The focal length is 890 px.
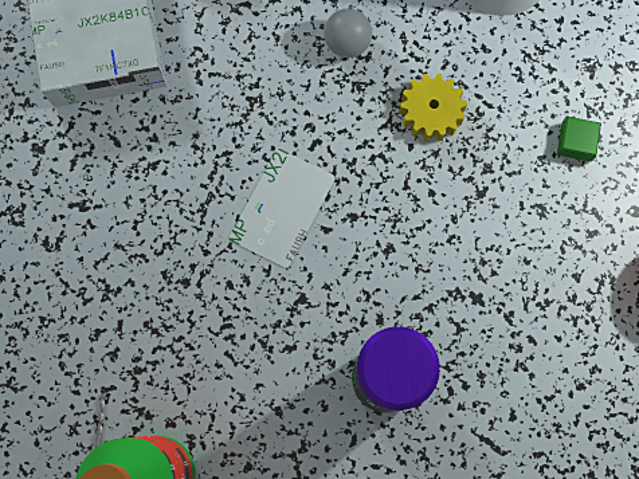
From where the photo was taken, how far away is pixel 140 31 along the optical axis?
0.713m

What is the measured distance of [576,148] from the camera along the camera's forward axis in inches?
27.88

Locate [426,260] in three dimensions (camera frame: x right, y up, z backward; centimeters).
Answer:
(8.6, -1.7, -70.9)

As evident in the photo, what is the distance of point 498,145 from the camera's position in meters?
0.728

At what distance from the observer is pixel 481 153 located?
0.727m

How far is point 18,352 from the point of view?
2.290 ft

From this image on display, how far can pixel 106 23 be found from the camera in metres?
0.714

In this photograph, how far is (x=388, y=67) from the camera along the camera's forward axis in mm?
743

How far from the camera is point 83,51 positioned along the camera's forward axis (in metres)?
0.709

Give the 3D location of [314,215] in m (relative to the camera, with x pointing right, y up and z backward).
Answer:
(-0.003, 0.020, -0.717)
